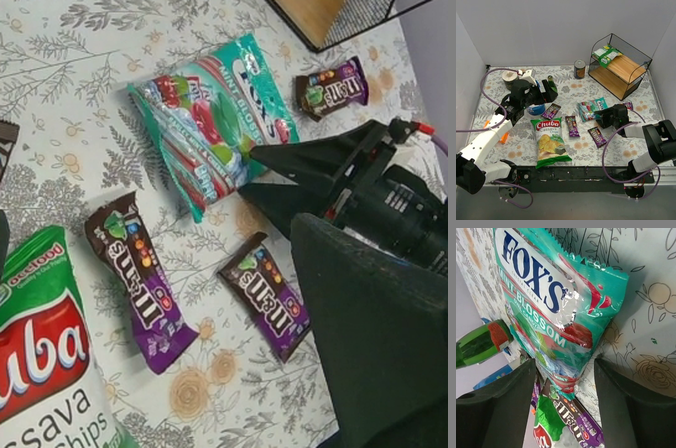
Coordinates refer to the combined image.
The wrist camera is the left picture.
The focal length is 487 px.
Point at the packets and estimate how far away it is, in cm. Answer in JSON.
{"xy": [144, 277], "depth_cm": 39.4}
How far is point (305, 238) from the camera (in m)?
0.138
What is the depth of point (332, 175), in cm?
41.5
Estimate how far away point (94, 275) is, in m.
0.388
